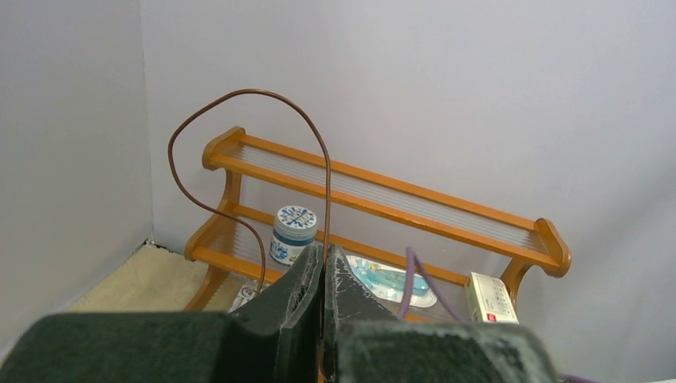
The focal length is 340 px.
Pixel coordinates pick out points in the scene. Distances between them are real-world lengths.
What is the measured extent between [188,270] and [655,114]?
789 millimetres

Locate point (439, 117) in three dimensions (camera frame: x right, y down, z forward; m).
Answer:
(0.143, -0.114, 0.506)

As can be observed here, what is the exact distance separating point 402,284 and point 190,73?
0.48 m

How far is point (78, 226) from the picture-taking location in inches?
20.92

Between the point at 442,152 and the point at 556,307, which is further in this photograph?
the point at 556,307

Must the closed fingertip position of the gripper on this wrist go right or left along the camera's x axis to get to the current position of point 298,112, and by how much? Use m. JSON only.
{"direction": "left", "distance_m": 0.064}

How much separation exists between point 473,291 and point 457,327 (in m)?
0.53

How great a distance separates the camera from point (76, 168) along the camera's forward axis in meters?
0.50

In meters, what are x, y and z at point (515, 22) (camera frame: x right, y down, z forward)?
(0.224, -0.223, 0.441)

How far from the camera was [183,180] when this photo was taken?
26.15 inches

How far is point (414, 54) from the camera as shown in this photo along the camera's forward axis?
0.48 meters

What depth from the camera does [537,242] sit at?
18.68 inches

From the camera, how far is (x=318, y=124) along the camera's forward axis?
0.55 metres

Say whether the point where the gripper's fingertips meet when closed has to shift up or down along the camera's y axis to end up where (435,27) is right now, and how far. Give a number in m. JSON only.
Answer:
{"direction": "up", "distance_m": 0.250}

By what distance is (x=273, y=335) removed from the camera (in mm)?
41

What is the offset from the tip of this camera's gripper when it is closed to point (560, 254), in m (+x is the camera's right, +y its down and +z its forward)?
(0.284, 0.050, 0.283)

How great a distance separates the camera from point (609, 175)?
1.626 feet

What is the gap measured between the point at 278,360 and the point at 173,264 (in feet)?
2.31

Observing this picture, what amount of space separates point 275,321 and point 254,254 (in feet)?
1.57

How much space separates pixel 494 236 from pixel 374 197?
175 mm

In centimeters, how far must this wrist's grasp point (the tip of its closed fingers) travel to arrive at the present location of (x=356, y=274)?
39.6

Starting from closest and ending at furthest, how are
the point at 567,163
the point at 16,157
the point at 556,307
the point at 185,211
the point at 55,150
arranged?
the point at 16,157 → the point at 55,150 → the point at 567,163 → the point at 556,307 → the point at 185,211

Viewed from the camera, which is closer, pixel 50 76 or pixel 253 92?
pixel 50 76

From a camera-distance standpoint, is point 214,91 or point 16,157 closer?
point 16,157

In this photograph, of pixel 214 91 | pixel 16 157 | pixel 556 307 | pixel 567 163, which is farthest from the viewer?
pixel 556 307

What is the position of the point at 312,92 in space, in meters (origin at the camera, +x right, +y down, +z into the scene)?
(-0.048, -0.157, 0.530)

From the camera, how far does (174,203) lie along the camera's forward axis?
0.69 m
